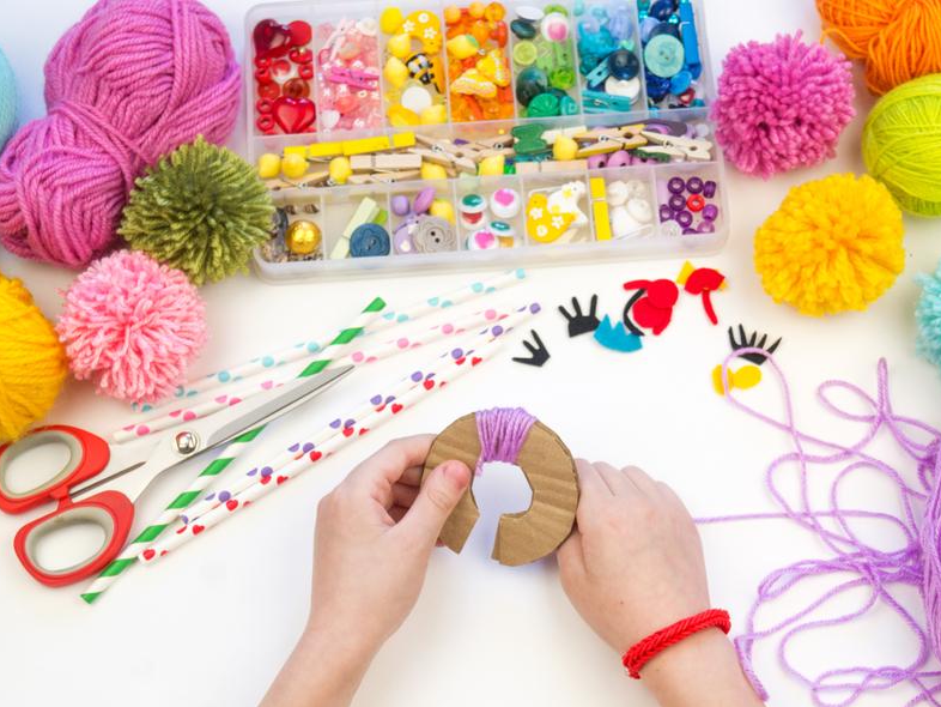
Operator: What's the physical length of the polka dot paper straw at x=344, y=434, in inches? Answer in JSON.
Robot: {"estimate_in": 7.8}
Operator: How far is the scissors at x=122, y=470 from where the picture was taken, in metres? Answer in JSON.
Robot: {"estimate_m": 0.640}
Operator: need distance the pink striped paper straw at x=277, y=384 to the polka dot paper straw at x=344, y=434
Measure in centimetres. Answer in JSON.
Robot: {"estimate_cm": 3.8}
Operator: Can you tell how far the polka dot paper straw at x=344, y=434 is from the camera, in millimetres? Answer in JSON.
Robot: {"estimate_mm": 650}
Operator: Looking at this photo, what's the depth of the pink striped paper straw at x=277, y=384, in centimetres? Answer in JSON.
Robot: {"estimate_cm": 65.9}
